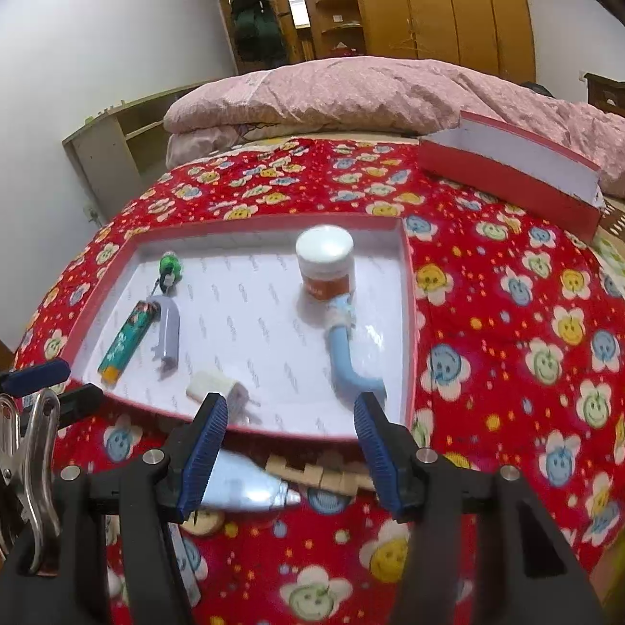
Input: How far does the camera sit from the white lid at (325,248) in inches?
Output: 7.7 inches or so.
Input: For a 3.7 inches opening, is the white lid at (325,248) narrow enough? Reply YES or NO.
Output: YES
